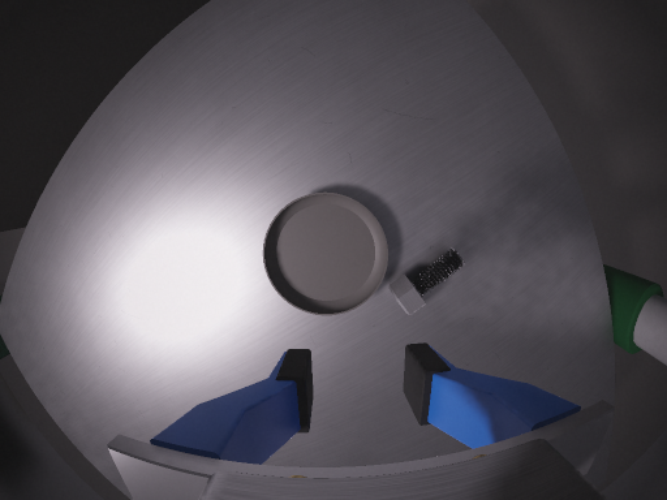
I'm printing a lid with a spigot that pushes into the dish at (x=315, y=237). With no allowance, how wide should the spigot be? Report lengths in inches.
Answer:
3.3 inches
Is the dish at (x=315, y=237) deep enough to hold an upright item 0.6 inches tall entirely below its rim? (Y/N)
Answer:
N
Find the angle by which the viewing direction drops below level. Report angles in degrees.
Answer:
79 deg
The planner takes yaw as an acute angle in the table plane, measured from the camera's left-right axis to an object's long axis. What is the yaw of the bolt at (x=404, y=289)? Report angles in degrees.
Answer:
38 deg
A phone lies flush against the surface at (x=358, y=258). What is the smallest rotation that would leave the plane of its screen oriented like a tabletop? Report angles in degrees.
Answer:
0 deg
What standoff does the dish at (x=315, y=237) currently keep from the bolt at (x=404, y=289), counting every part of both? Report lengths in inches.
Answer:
0.2 inches
